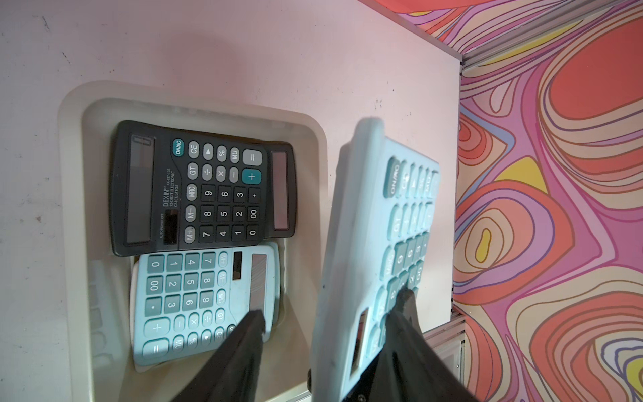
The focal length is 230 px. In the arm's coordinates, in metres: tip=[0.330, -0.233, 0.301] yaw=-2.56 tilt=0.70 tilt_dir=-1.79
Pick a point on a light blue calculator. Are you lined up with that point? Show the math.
Light blue calculator: at (199, 289)
Going straight down, the gripper lands at: (234, 242)
Gap right in the picture ≈ -0.037 m
Gap up in the picture ≈ -0.051 m
Picture right, in the arm's axes = (cos(yaw), sin(yaw)) = (cos(-2.56), sin(-2.56)) = (-0.836, -0.549)
Picture up, in the arm's axes = (-sin(yaw), cos(yaw)) = (0.549, -0.836)
Move = gap right · picture right + gap up · picture up = -0.037 · (-0.836, -0.549) + (-0.051) · (0.549, -0.836) = (0.003, 0.063) m
Goal = tip + move = (0.330, -0.233) + (0.003, 0.063) = (0.333, -0.170) m
Length of the move = √(0.003² + 0.063²) = 0.063 m
Lined up (within 0.02 m)? 0.063 ≥ 0.02, so no
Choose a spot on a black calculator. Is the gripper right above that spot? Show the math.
Black calculator: at (204, 190)
Going straight down, the gripper lands at: (234, 242)
Gap right in the picture ≈ -0.032 m
Gap up in the picture ≈ 0.058 m
Picture right, in the arm's axes = (cos(yaw), sin(yaw)) = (cos(-2.56), sin(-2.56)) = (-0.836, -0.549)
Picture up, in the arm's axes = (-sin(yaw), cos(yaw)) = (0.549, -0.836)
Move = gap right · picture right + gap up · picture up = -0.032 · (-0.836, -0.549) + 0.058 · (0.549, -0.836) = (0.059, -0.031) m
Goal = tip + move = (0.330, -0.233) + (0.059, -0.031) = (0.389, -0.264) m
Length of the move = √(0.059² + (-0.031)²) = 0.067 m
Lined up (within 0.02 m)? 0.067 ≥ 0.02, so no
